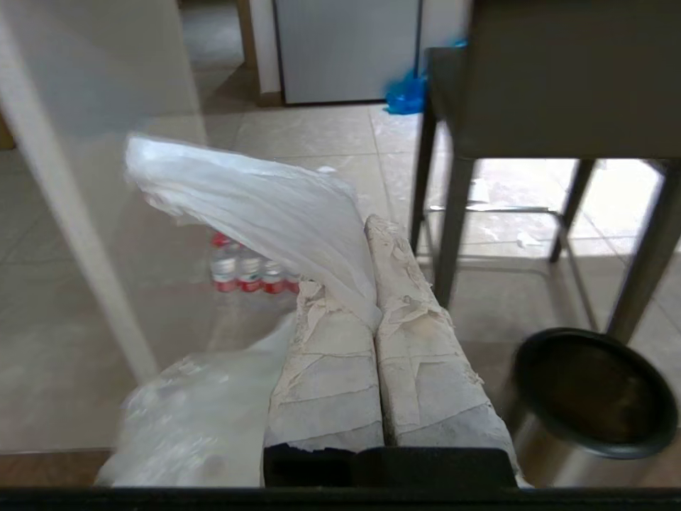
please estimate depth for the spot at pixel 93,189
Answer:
Estimated at 59.5 cm.
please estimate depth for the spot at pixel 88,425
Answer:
Estimated at 92.9 cm.
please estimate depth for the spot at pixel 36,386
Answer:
Estimated at 100.7 cm.
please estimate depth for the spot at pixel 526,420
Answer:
Estimated at 62.6 cm.
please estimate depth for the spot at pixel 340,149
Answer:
Estimated at 191.2 cm.
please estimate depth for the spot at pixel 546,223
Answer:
Estimated at 146.1 cm.
